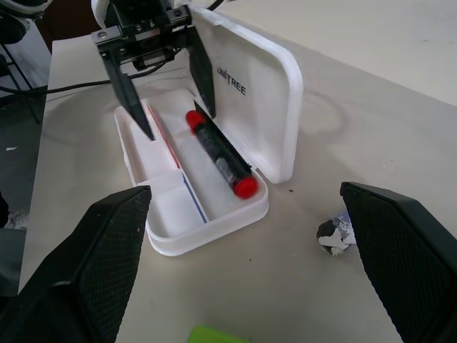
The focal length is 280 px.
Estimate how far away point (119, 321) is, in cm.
7.2
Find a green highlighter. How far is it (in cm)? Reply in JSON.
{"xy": [201, 331], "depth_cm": 14.0}
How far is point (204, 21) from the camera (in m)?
0.210
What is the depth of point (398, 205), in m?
0.073
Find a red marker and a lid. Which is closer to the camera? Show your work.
Red marker: at (235, 171), depth: about 20.5 cm
Lid: at (258, 81), depth: about 17.4 cm
Depths: 17.4 < 20.5
Closer to the camera: lid
